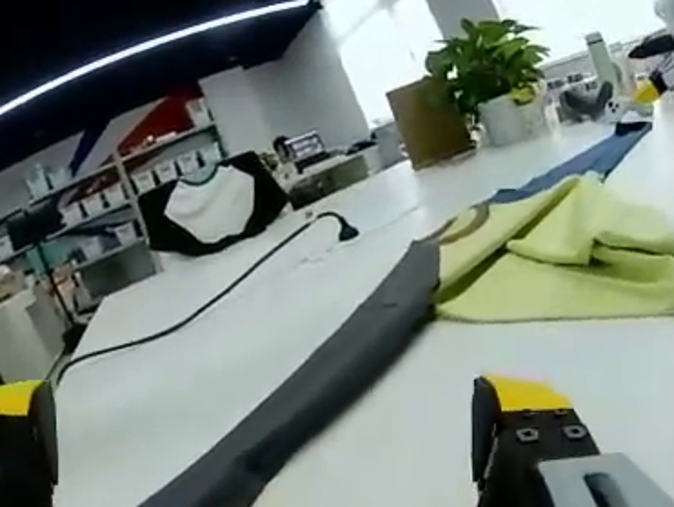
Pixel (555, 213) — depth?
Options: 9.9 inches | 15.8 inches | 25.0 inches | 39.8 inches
15.8 inches
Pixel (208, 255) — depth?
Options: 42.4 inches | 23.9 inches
42.4 inches
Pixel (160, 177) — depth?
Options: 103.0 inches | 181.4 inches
181.4 inches
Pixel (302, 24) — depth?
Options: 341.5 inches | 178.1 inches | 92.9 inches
178.1 inches
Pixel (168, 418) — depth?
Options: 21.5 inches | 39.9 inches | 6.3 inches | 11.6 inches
11.6 inches
